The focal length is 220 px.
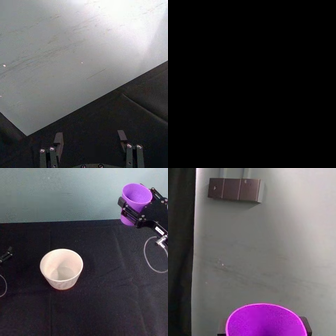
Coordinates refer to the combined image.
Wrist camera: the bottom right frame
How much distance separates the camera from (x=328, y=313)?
29.31 inches

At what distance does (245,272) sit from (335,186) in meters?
0.479

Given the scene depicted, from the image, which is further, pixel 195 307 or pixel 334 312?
pixel 195 307

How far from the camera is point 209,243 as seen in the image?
3.309ft

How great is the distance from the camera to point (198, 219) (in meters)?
1.038

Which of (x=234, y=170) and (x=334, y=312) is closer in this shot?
(x=334, y=312)

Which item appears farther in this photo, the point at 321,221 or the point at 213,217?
the point at 213,217

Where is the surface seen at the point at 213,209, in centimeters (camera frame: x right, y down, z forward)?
(-17.7, -19.8, 98.4)

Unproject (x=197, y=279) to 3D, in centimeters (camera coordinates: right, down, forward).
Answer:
(-26.9, 13.6, 106.3)

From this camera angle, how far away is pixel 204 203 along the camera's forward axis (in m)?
1.010

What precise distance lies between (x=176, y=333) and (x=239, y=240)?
1.422 feet

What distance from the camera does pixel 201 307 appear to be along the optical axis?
1061mm

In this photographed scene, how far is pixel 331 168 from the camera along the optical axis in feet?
2.332

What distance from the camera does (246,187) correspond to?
2.802 feet

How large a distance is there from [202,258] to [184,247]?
11.4cm

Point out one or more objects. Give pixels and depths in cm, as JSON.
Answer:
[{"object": "grey box", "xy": [235, 189], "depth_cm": 88.4}]

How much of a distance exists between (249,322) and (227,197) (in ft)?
2.644

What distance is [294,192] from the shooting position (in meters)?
0.784
